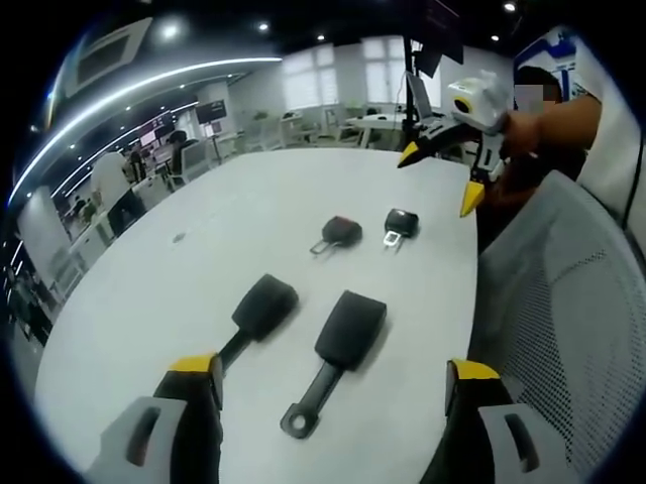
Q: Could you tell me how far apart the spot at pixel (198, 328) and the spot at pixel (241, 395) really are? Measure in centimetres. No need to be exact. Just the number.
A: 11
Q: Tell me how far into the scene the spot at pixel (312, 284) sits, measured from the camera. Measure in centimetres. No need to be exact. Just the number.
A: 27
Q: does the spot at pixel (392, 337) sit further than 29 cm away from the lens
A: No.
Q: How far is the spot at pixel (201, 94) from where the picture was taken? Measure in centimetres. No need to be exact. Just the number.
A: 354
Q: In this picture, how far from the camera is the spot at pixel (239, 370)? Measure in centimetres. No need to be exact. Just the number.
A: 19
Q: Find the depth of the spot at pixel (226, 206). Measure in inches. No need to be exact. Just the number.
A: 19
